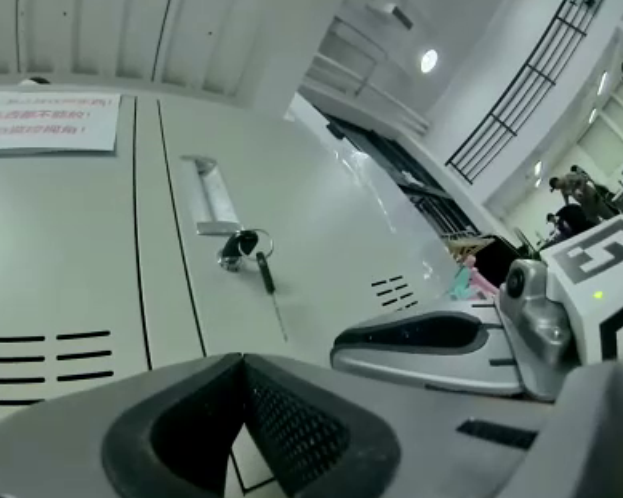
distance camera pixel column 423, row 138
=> 6.071 m.
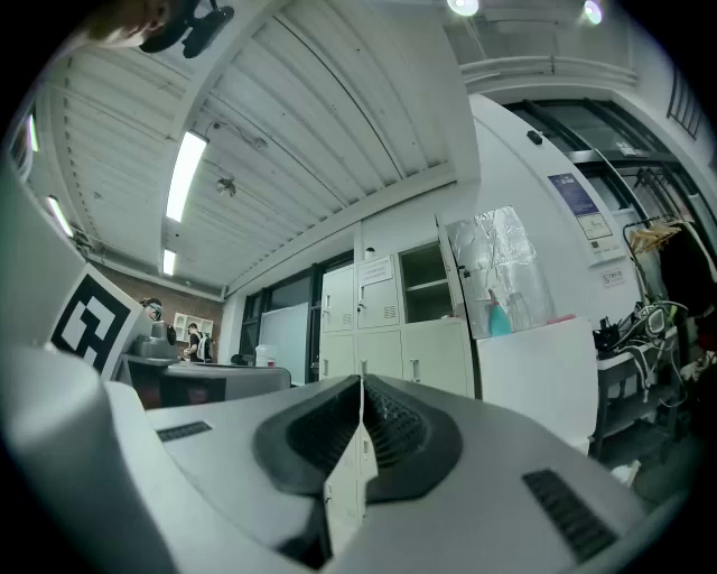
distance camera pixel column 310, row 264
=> 2.655 m.
